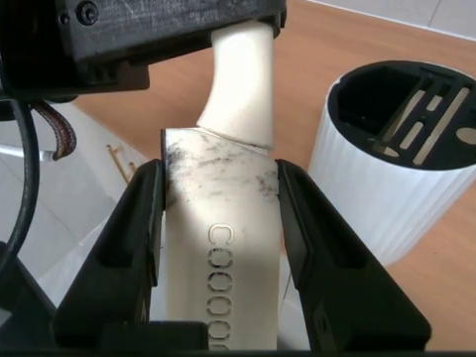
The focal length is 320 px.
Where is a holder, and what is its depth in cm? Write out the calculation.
Position in the image: (405, 198)
Endpoints: (335, 81), (458, 198)
Size in the image = sqrt((458 - 335)^2 + (198 - 81)^2) = 170 px
Actual size ≈ 15.9 cm
Depth = focal length * actual size / size in the image = 320 * 15.9 / 170 = 29.9 cm
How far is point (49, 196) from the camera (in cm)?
114.7
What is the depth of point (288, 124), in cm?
58.0
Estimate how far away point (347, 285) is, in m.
0.082
